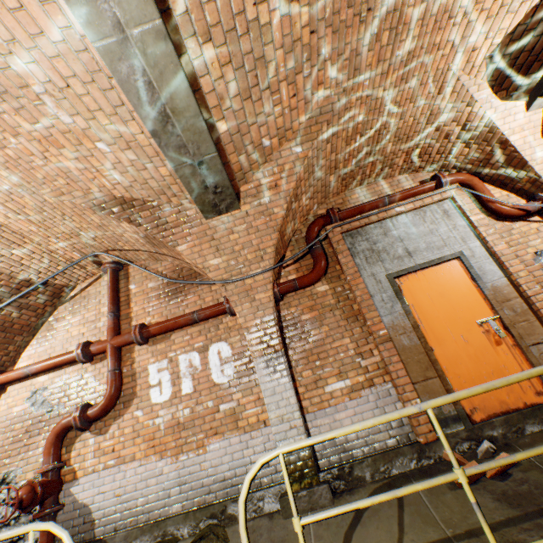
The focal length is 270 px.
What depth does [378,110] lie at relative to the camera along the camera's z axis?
151 inches

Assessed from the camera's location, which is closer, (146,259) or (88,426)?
(88,426)

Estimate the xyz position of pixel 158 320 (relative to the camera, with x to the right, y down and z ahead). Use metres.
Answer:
(-1.98, 0.85, 4.76)

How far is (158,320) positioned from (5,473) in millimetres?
3080

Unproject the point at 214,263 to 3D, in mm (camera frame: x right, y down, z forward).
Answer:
(-915, -129, 4336)

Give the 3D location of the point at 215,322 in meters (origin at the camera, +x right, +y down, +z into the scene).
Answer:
(-0.94, 0.86, 4.57)

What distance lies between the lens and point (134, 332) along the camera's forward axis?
442 centimetres

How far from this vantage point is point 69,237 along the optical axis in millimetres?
4348

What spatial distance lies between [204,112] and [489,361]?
4.74m

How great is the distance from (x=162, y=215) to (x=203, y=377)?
2544 mm

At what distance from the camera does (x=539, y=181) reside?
4.29m

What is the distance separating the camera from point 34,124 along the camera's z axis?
9.02 feet

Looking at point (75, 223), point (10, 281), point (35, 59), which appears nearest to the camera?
point (35, 59)

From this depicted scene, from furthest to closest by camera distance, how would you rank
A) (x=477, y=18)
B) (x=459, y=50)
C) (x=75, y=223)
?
(x=75, y=223)
(x=459, y=50)
(x=477, y=18)

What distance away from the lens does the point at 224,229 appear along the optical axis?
13.8ft

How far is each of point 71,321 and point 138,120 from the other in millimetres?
4073

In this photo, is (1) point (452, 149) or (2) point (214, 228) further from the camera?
(1) point (452, 149)

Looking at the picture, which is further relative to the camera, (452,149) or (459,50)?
(452,149)

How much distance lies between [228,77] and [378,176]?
3.41 meters

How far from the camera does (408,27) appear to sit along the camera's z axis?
9.86 ft

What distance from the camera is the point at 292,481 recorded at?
11.1ft

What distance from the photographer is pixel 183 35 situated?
7.51ft

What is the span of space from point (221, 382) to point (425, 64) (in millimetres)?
5142
